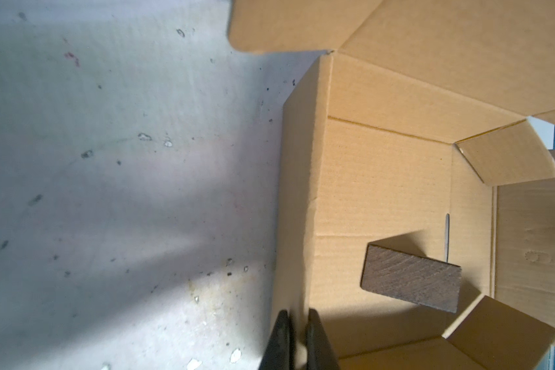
Prompt: To be placed on the small dark brown block @ 423,280, does the box @ 414,150 have to go down or up in the frame?
(A) up
(B) down
Response: (B) down

Prompt: Does the gripper overshoot the small dark brown block @ 423,280 with its fingertips when it advances 1.6 inches in its pointing direction?
(A) No
(B) Yes
Response: (A) No

Prompt: From the gripper, is the small dark brown block @ 423,280 toward the left or right edge of the image?
(A) right
(B) left
Response: (A) right

Prompt: Which side of the image should the box @ 414,150 move toward to become horizontally centred?
(A) left
(B) right
Response: (A) left

Prompt: Would the fingertips stop short of the box @ 414,150 with the gripper advancing 7 inches?
(A) Yes
(B) No
Response: (B) No

